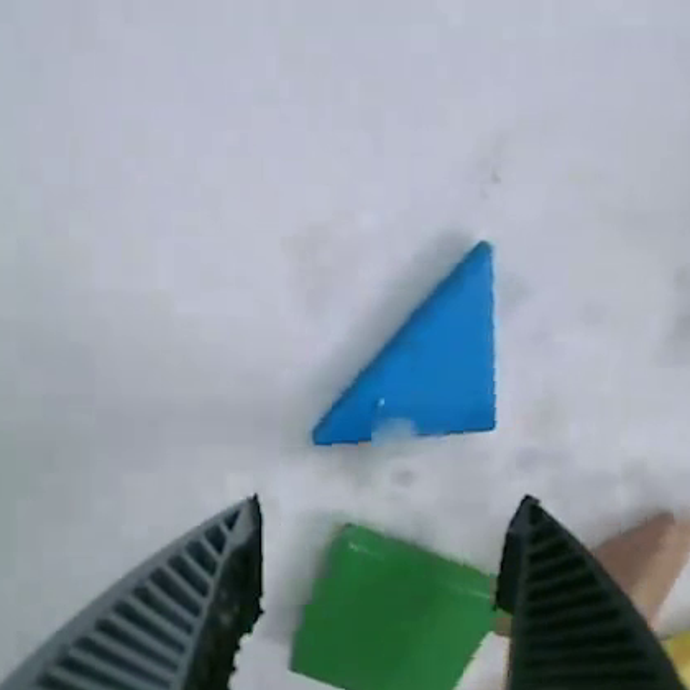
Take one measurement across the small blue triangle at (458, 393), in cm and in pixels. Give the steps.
Actual size ≈ 2.5 cm
Edge pixels: (393, 335), (495, 426)
Size in the image = √((495 - 393)² + (426 - 335)²) = 137 px
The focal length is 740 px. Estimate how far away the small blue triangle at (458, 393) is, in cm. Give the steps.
Distance from the camera = focal length × actual size / size in the image = 740 × 2.5 / 137 = 13.5 cm
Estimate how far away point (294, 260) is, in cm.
12.9
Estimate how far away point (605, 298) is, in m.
0.131
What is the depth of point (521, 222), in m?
0.126
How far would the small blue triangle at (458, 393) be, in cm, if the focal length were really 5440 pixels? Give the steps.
Distance from the camera = focal length × actual size / size in the image = 5440 × 2.5 / 137 = 99.3 cm
